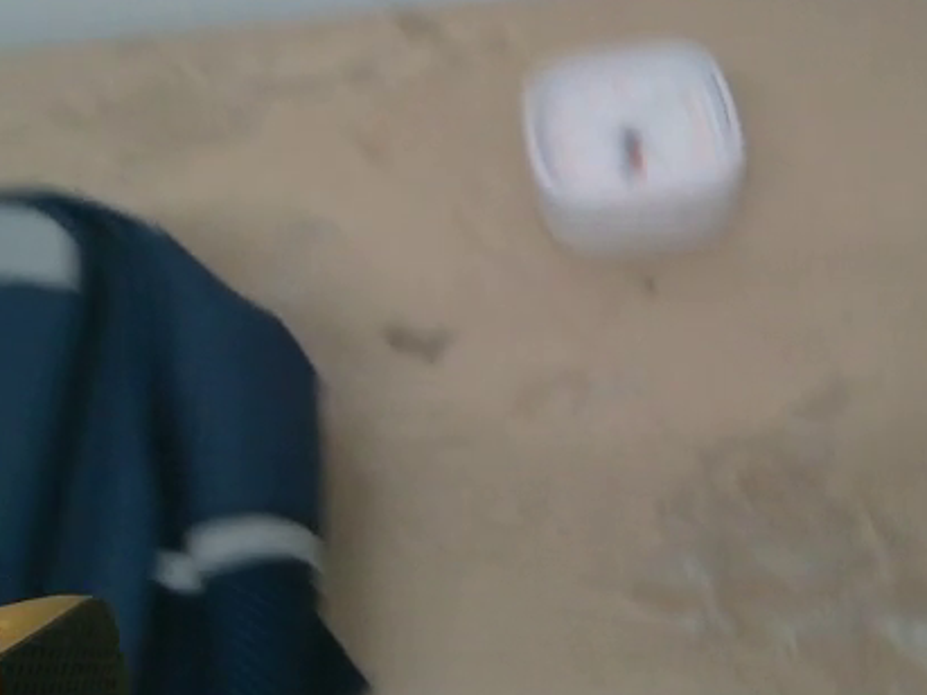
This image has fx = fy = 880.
(1) Tell the distance of the fingers tips to the backpack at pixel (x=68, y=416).
A: 128 millimeters B: 498 millimeters C: 253 millimeters
Solution: C
